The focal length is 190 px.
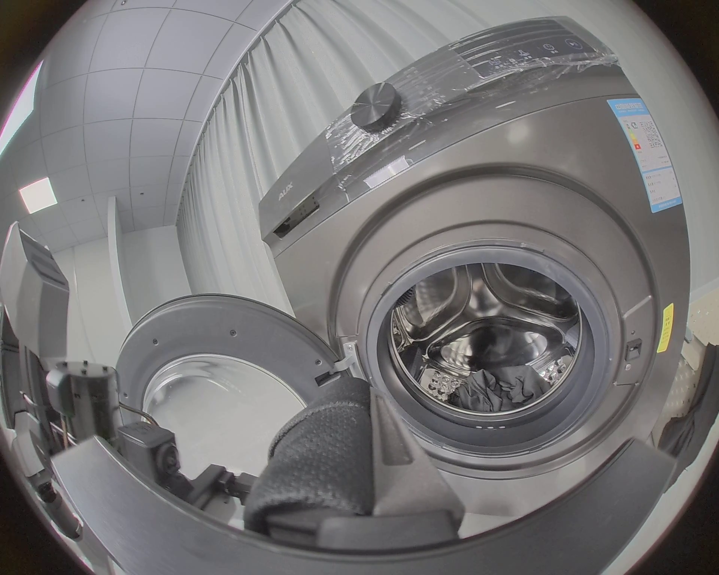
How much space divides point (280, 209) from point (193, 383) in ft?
1.021

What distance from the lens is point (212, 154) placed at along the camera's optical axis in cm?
150.0

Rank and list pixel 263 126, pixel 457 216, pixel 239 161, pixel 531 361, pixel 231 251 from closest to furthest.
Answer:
1. pixel 457 216
2. pixel 531 361
3. pixel 263 126
4. pixel 239 161
5. pixel 231 251

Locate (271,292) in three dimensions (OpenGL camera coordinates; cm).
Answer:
(-60.8, -3.3, -126.8)

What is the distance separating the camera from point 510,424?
231 millimetres

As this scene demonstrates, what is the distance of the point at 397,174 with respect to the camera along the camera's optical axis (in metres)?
0.188

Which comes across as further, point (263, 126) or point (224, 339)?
point (263, 126)

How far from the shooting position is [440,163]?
0.162 metres

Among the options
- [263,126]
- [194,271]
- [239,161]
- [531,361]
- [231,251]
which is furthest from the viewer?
[194,271]

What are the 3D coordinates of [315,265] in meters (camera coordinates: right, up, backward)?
(-0.071, 0.034, -0.300)

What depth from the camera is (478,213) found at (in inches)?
6.53

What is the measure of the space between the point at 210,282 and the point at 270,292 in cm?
151.1

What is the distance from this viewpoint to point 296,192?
27.1 centimetres

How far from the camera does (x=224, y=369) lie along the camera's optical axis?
0.236 meters

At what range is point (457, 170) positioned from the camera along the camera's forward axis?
157 mm

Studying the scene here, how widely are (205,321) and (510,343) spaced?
2.250ft

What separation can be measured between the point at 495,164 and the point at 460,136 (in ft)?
0.138

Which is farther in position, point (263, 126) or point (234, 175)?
point (234, 175)

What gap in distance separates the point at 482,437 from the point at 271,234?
513 millimetres

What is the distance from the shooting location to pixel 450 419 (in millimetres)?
300

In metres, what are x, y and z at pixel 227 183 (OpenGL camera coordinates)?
(-1.158, 0.903, -1.366)

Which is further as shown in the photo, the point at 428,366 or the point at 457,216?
the point at 428,366

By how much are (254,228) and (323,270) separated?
1216 mm
